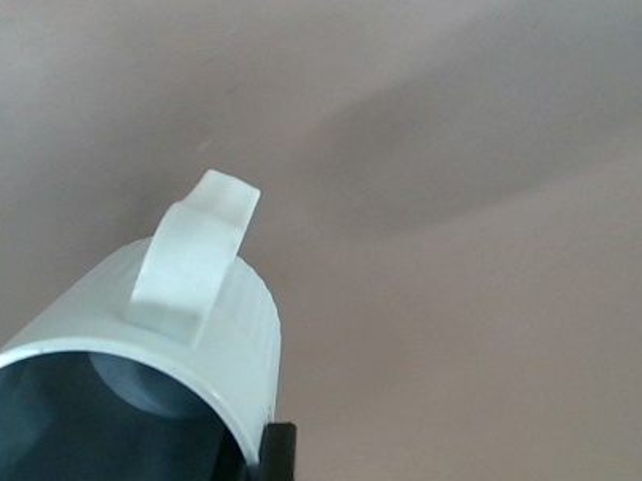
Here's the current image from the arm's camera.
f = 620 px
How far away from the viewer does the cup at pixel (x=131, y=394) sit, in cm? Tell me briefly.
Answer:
21.7cm.
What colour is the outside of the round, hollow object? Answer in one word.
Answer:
White
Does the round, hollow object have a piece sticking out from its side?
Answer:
Yes, a flat, handle-like piece sticks out from its side.
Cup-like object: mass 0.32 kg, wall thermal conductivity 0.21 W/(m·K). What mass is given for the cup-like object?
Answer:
0.32 kg
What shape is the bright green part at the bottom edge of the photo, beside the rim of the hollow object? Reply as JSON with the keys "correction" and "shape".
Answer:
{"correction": "The part is black, not bright green.", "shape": "blocky"}
